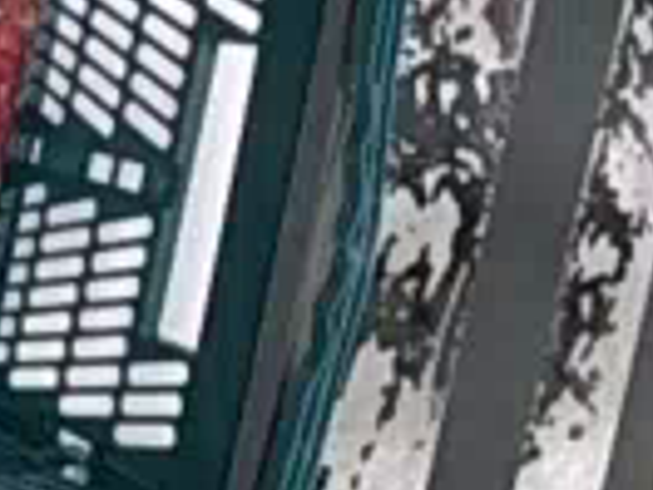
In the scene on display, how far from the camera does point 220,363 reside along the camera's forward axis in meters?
0.294

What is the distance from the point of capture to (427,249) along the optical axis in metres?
1.948

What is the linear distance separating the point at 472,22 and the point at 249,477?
1697 mm

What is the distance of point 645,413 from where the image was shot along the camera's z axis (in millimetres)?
2781

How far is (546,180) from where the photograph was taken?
219.7cm

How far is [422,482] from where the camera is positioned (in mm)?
2102

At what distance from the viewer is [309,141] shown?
282 millimetres

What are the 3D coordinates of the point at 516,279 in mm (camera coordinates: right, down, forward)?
(357, 64, 2196)

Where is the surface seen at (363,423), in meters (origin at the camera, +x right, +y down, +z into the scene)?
(0.054, 0.306, 1.917)

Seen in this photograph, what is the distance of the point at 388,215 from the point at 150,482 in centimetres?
155.5

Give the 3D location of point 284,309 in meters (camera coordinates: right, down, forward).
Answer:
(-0.012, 0.016, 0.280)

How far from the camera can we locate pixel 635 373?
2690 mm

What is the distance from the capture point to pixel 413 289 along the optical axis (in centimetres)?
193.9

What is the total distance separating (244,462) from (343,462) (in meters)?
1.646

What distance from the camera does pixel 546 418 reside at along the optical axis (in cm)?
240.9
